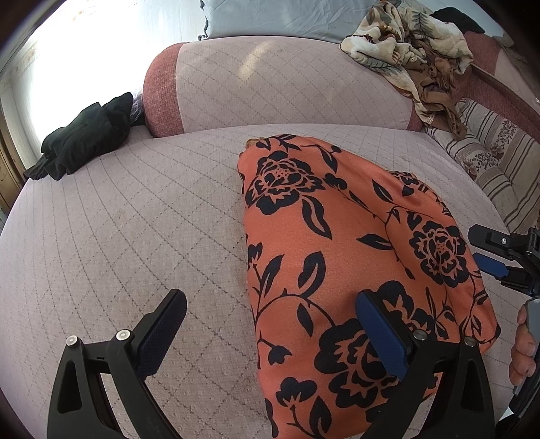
d_depth(the point at <359, 140>, the point at <243, 360>) ... 22 cm
the point at <354, 221> z-depth ... 13 cm
the point at <196, 259> camera distance ... 19 cm
